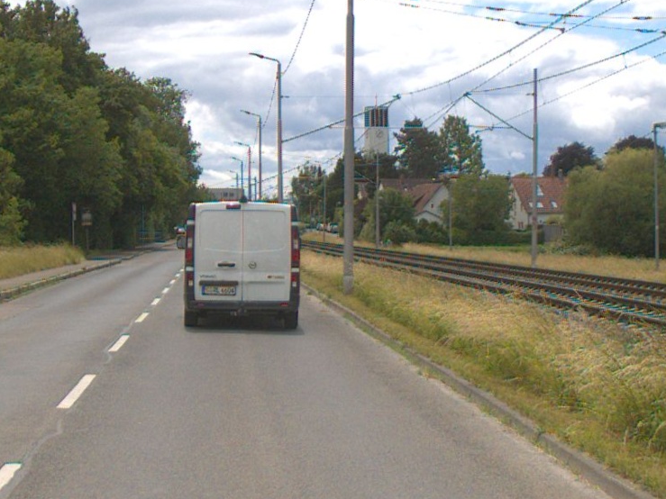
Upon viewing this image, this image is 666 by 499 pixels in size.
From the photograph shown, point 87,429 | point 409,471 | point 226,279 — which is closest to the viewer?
point 409,471

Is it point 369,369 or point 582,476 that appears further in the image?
point 369,369

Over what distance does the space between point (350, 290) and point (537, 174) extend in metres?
35.6

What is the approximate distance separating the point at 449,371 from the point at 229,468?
645 cm

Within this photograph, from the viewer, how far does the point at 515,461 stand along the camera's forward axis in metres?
10.1

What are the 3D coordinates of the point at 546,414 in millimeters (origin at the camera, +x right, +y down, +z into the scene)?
(1673, 1239, 11564)

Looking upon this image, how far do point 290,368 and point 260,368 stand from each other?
34cm

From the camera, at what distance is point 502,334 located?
14086mm

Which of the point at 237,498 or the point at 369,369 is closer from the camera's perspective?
the point at 237,498

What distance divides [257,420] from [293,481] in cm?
282

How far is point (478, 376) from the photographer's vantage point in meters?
14.8

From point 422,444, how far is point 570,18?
2307 centimetres

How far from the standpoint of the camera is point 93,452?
1011cm

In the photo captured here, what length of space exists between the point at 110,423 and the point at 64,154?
6815cm

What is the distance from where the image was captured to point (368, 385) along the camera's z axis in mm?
14904

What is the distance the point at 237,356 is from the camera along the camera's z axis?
1800cm

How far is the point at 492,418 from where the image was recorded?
12561 millimetres

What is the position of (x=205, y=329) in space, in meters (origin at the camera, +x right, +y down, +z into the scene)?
(-1.94, 1.16, 22.16)

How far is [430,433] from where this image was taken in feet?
37.4

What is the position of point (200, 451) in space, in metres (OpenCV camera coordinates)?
(-0.94, 1.36, 10.27)

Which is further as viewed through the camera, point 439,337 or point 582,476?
point 439,337

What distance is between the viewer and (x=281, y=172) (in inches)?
2576

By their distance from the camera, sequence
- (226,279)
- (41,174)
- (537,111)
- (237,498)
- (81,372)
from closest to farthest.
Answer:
1. (237,498)
2. (81,372)
3. (226,279)
4. (537,111)
5. (41,174)
